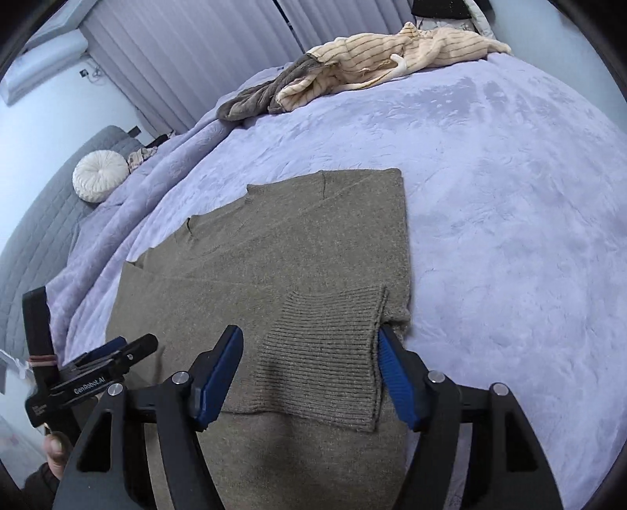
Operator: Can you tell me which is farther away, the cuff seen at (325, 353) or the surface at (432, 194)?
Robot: The surface at (432, 194) is farther.
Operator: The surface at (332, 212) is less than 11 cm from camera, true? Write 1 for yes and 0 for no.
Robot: 0
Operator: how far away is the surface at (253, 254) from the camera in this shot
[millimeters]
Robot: 232 mm, roughly.
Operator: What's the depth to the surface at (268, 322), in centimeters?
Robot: About 16.9 cm.
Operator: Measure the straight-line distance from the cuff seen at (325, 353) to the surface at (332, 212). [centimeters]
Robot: Roughly 12.8 cm in a straight line.
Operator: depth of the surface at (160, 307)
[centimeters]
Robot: The camera is 25.4 cm from the surface at (160, 307).
